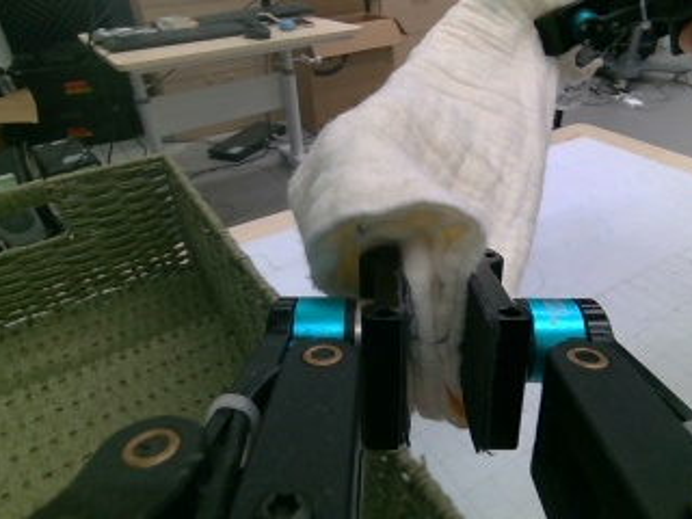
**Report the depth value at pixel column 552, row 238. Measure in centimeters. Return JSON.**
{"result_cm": 47.9}

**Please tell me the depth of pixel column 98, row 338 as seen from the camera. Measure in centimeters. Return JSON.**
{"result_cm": 39.3}

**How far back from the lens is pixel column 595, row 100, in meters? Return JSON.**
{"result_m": 2.842}

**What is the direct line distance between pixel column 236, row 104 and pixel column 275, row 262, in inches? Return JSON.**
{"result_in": 65.8}

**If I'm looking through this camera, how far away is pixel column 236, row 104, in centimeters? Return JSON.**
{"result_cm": 197.3}

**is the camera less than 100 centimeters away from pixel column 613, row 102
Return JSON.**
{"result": false}

